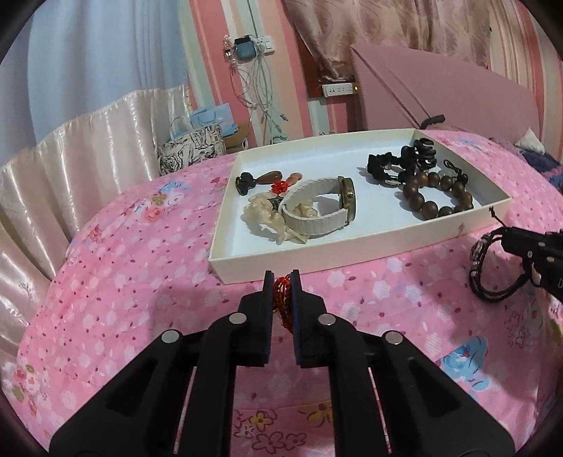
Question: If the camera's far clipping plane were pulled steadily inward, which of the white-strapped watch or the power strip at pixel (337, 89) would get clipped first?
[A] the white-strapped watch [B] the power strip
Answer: [B] the power strip

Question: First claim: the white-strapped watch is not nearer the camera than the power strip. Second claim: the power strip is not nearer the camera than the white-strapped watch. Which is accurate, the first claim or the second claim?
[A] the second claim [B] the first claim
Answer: [A] the second claim

